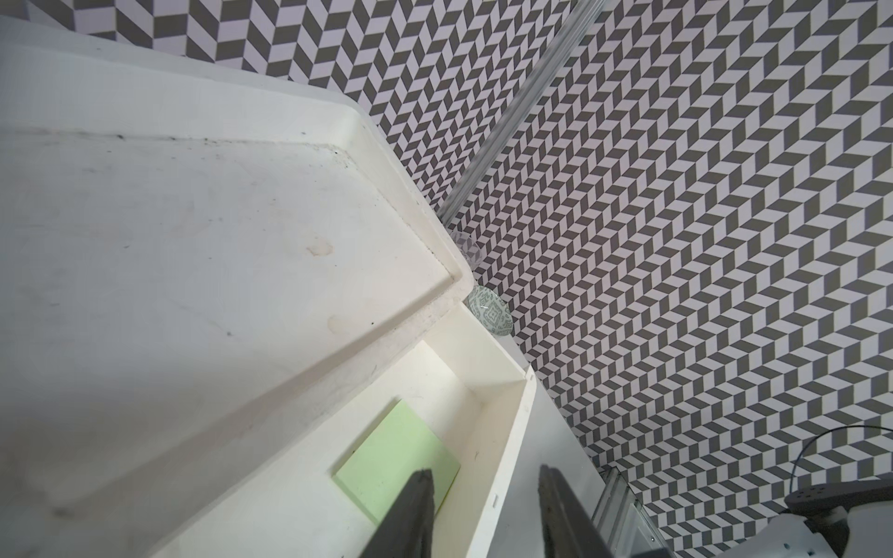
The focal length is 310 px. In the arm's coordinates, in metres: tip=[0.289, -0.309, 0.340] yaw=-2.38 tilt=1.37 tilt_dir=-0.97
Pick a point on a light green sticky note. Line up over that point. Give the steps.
Light green sticky note: pixel (401, 448)
Going straight down, the gripper lands at: (357, 538)
Offset right in the picture ≈ 0.044 m
Offset up in the picture ≈ 0.072 m
Picture right, in the arm's axes = (cos(yaw), sin(yaw)) = (cos(-2.38), sin(-2.38)) = (-0.724, -0.690)
Picture up, in the arm's axes = (-sin(yaw), cos(yaw)) = (0.690, -0.724)
Move = offset right * picture right + offset up * picture up = 0.044 * (-0.724, -0.690) + 0.072 * (0.690, -0.724) = (0.018, -0.082) m
Goal = tip + move = (0.289, -0.309) + (0.018, -0.082) = (0.307, -0.391) m
Distance to move = sqrt(0.018^2 + (-0.082)^2) = 0.084 m
Already lined up (within 0.02 m)? 0.084 >= 0.02, so no
